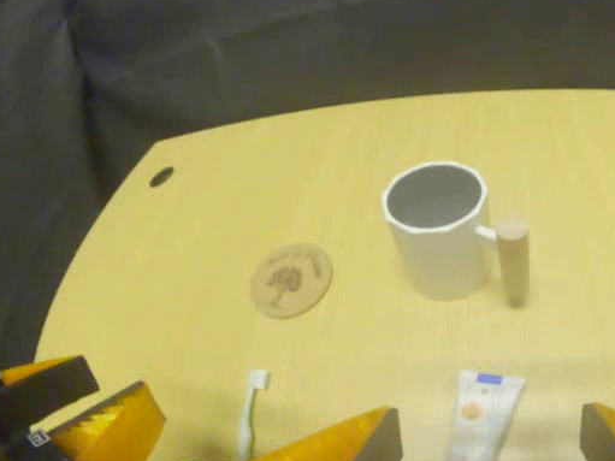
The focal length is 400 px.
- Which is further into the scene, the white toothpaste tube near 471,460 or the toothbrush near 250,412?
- The toothbrush.
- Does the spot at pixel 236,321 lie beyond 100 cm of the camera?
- No.
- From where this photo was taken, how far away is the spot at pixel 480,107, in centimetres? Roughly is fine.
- 51 cm.
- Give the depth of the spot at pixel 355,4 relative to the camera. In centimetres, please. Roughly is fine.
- 50 cm.
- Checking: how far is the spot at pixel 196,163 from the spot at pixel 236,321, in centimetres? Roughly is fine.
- 39 cm.
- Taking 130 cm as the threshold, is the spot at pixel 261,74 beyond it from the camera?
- No.
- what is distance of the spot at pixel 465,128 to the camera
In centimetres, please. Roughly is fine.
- 48 cm.
